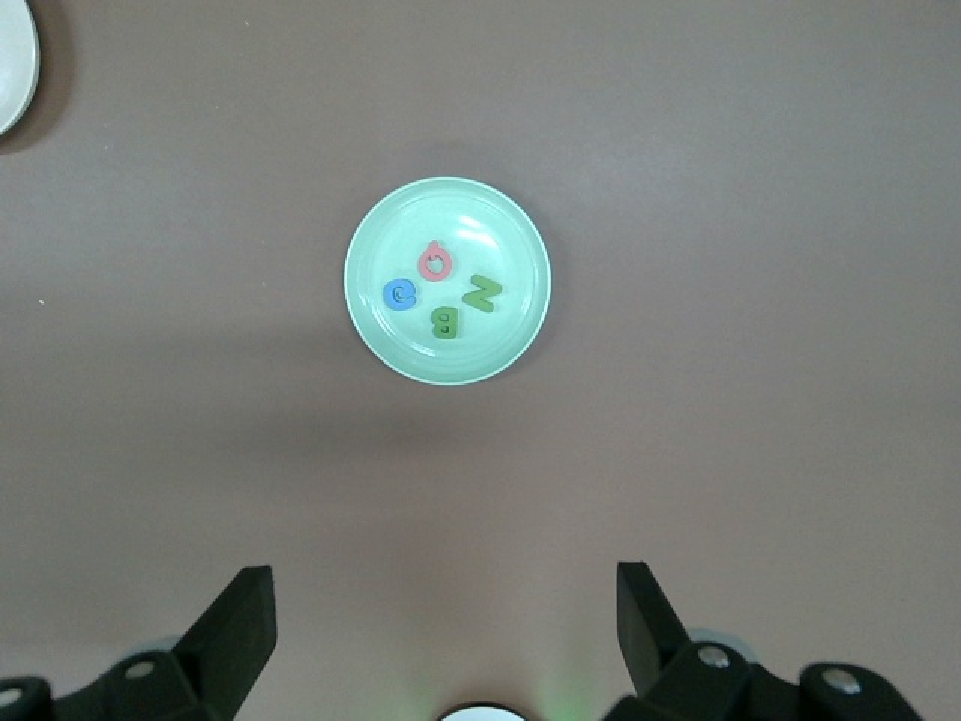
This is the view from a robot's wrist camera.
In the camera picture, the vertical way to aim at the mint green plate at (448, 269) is up.
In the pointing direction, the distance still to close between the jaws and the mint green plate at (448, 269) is 426 mm.
